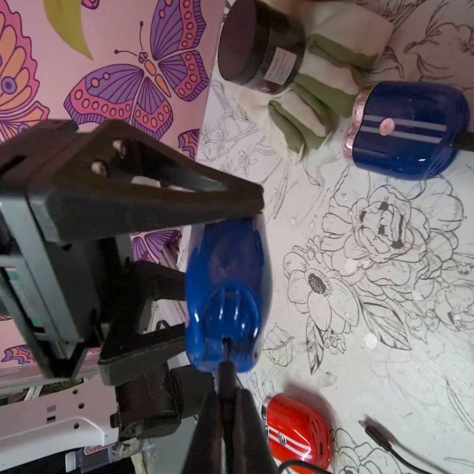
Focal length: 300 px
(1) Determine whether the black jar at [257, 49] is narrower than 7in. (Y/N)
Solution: Y
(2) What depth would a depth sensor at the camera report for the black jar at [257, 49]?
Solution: 10.6in
